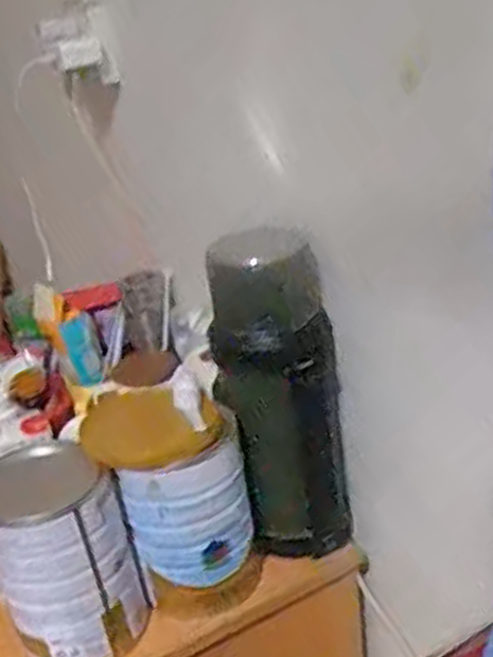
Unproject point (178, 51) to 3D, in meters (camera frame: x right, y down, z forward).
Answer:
(-0.095, -0.387, 1.271)

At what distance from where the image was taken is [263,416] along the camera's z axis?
2.559ft

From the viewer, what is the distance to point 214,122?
1434 millimetres

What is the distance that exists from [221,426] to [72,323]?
433 mm

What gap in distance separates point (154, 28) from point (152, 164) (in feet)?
1.055

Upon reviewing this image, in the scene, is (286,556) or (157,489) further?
(286,556)

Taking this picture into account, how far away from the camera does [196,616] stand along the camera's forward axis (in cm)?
78.9

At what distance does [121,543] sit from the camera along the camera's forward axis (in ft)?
2.448

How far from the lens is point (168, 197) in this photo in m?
1.591

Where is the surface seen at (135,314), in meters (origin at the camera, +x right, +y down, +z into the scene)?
(-0.149, -0.014, 1.147)

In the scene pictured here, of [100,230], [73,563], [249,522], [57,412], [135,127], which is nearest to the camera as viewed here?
[73,563]

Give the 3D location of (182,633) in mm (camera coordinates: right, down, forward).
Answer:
(-63, 300, 784)

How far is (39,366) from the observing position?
114.4 centimetres

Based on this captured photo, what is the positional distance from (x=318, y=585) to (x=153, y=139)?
0.862 metres

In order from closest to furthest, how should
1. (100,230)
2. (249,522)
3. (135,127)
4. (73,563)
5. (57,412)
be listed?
1. (73,563)
2. (249,522)
3. (57,412)
4. (135,127)
5. (100,230)

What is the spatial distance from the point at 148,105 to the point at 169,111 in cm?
3.5

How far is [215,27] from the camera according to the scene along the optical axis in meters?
1.250

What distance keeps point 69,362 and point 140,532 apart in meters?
0.439

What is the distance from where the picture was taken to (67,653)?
2.447 ft

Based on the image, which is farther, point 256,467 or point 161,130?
point 161,130

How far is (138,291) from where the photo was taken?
1133 millimetres

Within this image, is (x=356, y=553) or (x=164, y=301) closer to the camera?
(x=356, y=553)

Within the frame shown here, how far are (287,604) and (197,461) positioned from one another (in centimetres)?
20.4
